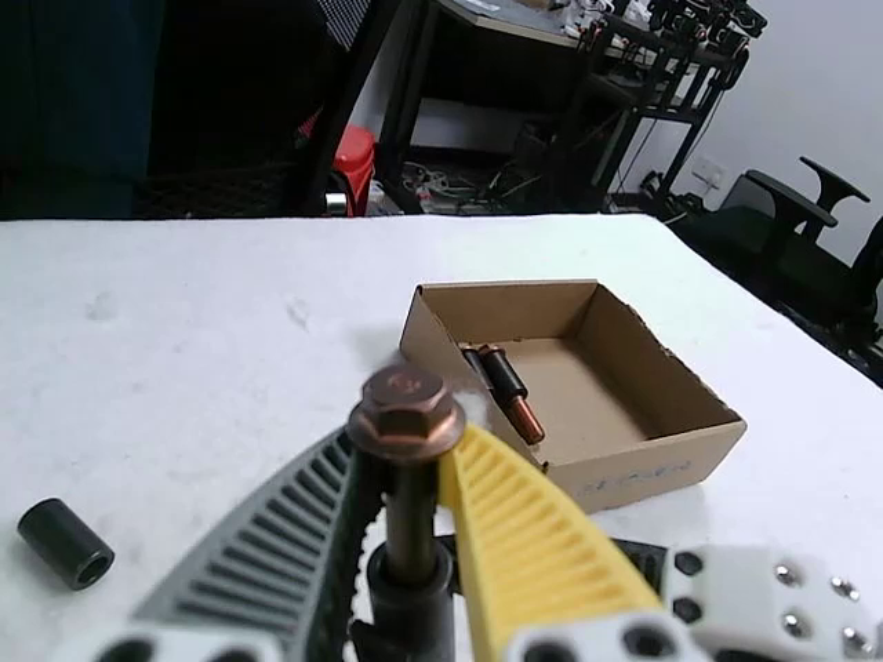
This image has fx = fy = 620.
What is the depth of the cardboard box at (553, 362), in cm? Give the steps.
Real size ≈ 18.2 cm
Endpoints: (463, 284), (693, 483)
Size in the image = sqrt((693 - 463)^2 + (483 - 284)^2) = 304 px
Distance = focal length * real size / size in the image = 620 * 18.2 / 304 = 37.1 cm
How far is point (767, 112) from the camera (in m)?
2.687
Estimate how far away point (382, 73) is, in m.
2.484
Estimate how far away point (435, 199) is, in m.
2.824
